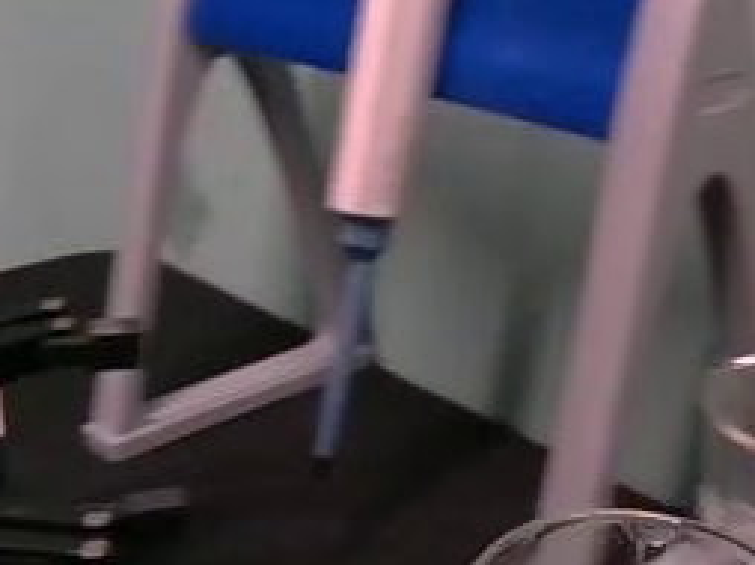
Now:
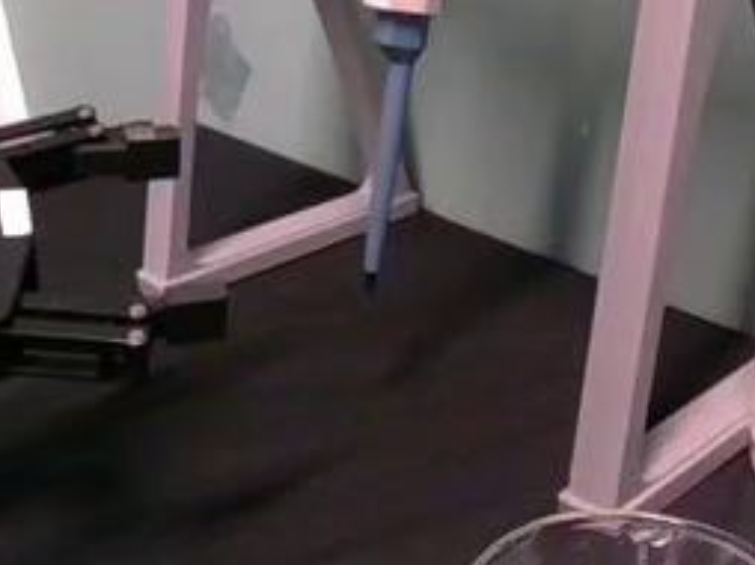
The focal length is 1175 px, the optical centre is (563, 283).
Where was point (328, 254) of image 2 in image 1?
[281, 409]
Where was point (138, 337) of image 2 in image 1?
[97, 548]
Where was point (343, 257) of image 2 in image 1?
[295, 413]
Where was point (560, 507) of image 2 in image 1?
out of view
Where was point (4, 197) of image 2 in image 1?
out of view
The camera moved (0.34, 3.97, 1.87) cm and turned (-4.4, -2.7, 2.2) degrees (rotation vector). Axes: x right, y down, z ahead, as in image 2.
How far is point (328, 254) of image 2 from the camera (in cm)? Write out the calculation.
In image 1: (281, 409)
Lens distortion: small
With the camera's turn undone = (281, 409) rotated by (4.4, 2.7, -2.2) degrees = (344, 327)
Disparity in y = 327 − 254 = 73 px
Pixels from centre = 327 − 283 = 44 px
Depth = (focal length × move down − pixels from centre × move ahead) / disparity = (1175 × 3.97 − 44 × 1.87) / 73 = (4664.75 − 82.28) / 73 = 4582.47 / 73 = 62.8 cm
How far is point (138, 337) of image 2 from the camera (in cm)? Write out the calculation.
In image 1: (97, 548)
Lens distortion: small
With the camera's turn undone = (97, 548) rotated by (4.4, 2.7, -2.2) degrees = (175, 467)
Disparity in y = 467 − 337 = 130 px
Pixels from centre = 467 − 283 = 184 px
Depth = (focal length × move down − pixels from centre × move ahead) / disparity = (1175 × 3.97 − 184 × 1.87) / 130 = (4664.75 − 344.08) / 130 = 4320.67 / 130 = 33.2 cm
